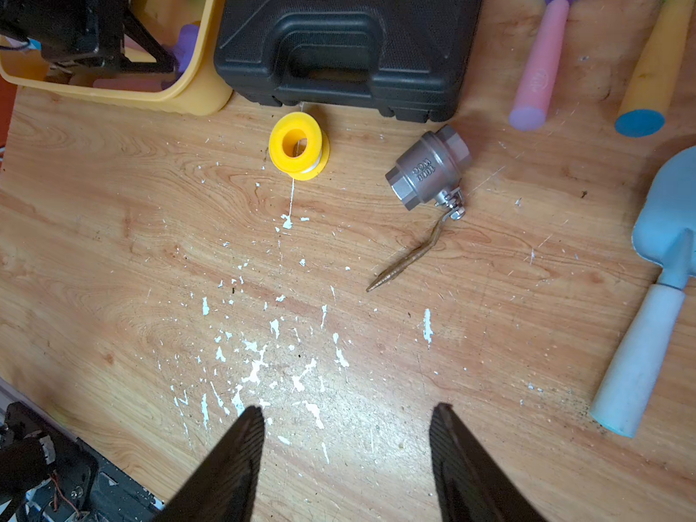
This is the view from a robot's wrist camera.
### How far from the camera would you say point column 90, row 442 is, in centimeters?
40.5 centimeters.

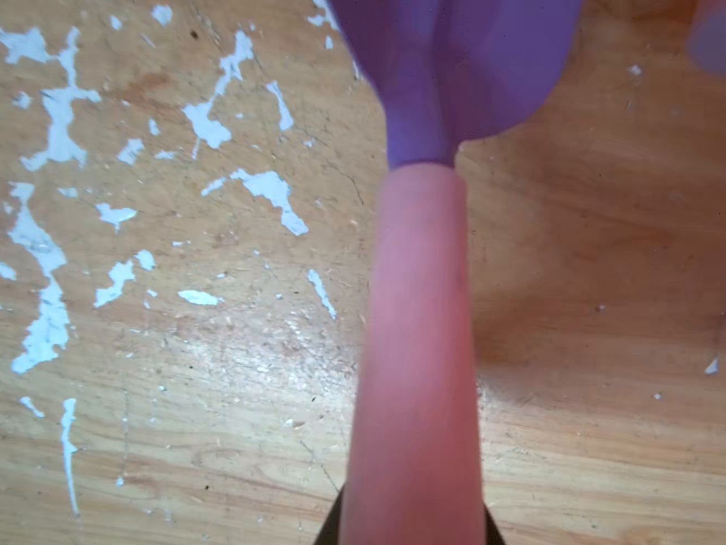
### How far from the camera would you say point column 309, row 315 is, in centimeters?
14.5 centimeters.

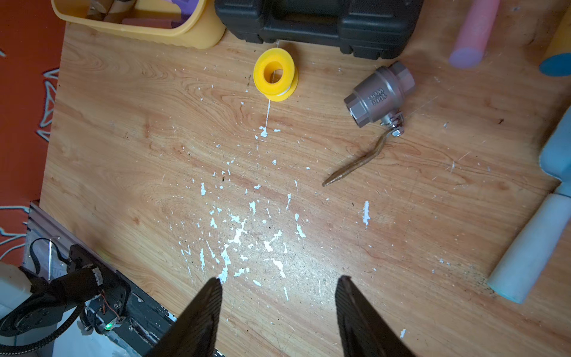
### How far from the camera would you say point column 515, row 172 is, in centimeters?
20.5 centimeters.

